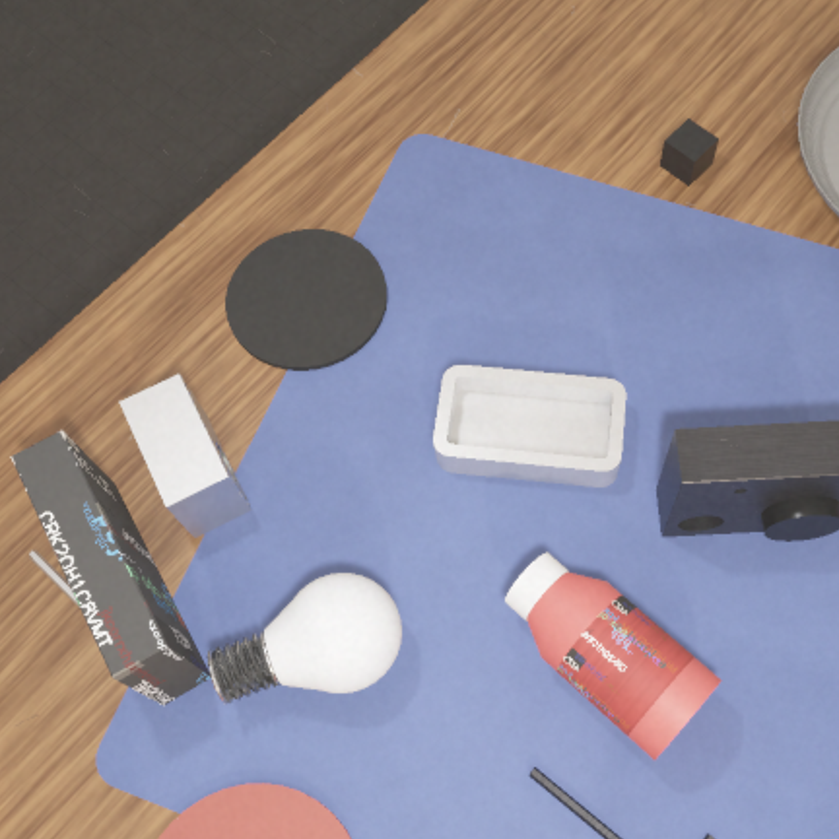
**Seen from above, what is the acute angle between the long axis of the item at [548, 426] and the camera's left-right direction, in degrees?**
Roughly 9 degrees

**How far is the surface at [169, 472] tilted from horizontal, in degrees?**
Roughly 0 degrees

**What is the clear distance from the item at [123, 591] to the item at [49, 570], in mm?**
Roughly 10 mm

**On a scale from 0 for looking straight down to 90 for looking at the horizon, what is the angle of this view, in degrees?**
Roughly 26 degrees

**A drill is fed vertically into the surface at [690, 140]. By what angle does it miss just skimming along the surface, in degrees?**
Roughly 90 degrees

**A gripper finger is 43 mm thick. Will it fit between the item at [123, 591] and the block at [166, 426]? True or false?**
False

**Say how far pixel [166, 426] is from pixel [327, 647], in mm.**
Roughly 135 mm

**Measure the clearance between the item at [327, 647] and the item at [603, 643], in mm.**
Roughly 48 mm

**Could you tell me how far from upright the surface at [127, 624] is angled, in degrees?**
Roughly 90 degrees

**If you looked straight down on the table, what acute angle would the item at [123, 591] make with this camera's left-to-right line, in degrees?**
Roughly 60 degrees

